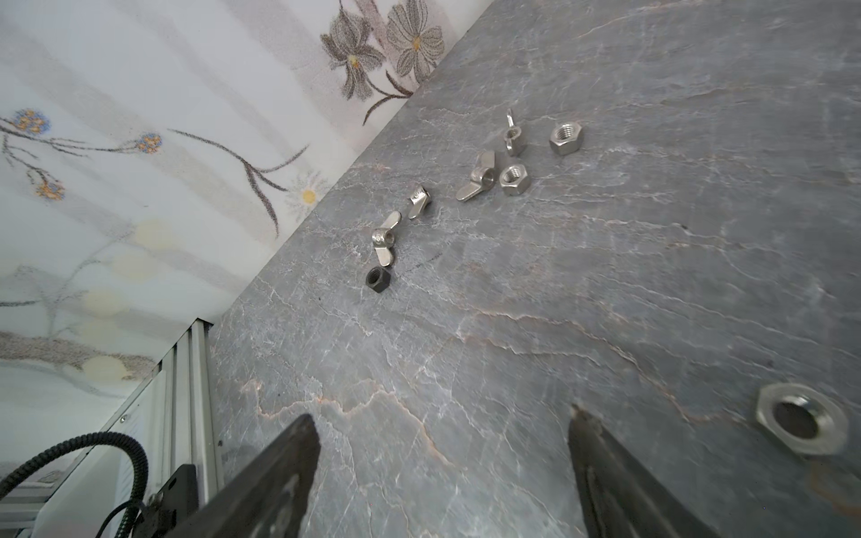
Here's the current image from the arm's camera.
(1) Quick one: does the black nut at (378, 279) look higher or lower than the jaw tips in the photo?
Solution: higher
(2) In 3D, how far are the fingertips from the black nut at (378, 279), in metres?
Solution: about 0.218 metres
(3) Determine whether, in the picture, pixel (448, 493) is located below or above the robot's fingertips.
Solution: below
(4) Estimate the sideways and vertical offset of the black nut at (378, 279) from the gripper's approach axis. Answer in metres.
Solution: 0.059 metres left, 0.065 metres down
